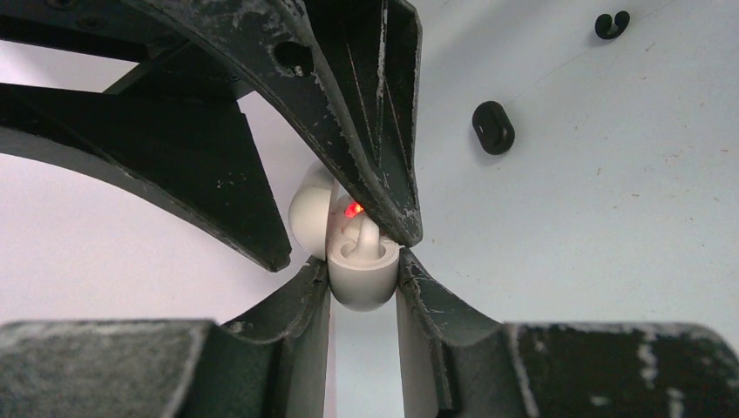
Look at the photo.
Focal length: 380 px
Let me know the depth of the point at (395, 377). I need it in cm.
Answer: It's 51.5 centimetres away.
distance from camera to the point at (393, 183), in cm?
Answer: It's 12.0 centimetres away.
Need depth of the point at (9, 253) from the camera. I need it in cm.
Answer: Looks like 42.5 centimetres.
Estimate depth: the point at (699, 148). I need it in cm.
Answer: Roughly 28.2 centimetres from the viewpoint.
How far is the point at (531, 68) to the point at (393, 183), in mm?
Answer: ~362 millimetres
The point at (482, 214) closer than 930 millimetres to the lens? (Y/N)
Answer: Y.
